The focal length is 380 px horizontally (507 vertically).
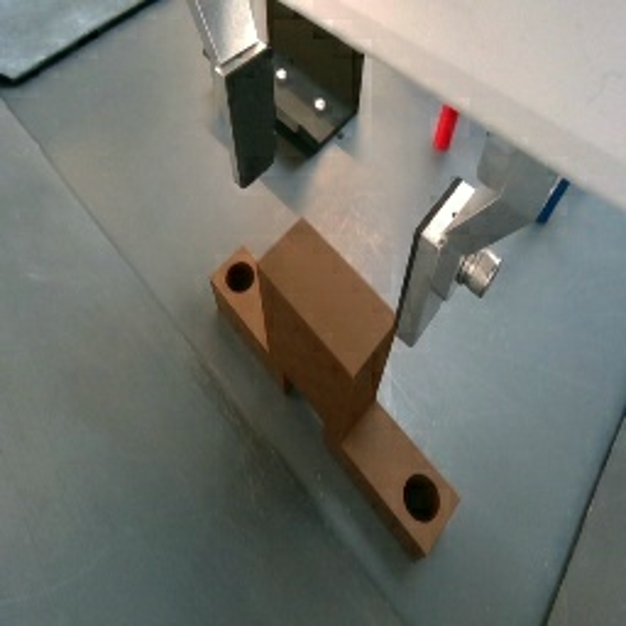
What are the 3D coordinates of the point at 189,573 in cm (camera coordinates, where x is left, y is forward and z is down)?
(4.7, 15.3, 7.9)

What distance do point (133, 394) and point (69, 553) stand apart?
0.074m

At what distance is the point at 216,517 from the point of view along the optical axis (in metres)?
0.177

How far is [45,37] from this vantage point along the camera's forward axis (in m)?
0.390

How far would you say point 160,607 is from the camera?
0.138 m

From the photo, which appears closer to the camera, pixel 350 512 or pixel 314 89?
pixel 350 512

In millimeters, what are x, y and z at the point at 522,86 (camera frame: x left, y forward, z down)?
(-36, 63, -28)

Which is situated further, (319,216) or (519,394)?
(319,216)

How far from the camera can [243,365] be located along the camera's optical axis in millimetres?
264

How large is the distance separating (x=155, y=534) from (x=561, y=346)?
274mm

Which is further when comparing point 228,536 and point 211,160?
point 211,160

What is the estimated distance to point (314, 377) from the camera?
19.0cm

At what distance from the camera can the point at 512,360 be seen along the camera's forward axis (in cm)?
26.5

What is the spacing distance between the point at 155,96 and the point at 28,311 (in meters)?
0.238

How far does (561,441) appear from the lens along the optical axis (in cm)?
24.3

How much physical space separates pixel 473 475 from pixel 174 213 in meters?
0.266

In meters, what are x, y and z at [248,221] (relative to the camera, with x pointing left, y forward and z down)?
(0.047, 0.314, -0.056)

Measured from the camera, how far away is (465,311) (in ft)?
0.920

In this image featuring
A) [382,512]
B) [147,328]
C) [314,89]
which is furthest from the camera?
[314,89]

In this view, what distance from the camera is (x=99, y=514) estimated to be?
15.0 centimetres

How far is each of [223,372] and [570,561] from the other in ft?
0.731

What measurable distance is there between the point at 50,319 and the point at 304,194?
0.199 meters

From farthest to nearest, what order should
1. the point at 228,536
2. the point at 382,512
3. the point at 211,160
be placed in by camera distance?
1. the point at 211,160
2. the point at 382,512
3. the point at 228,536
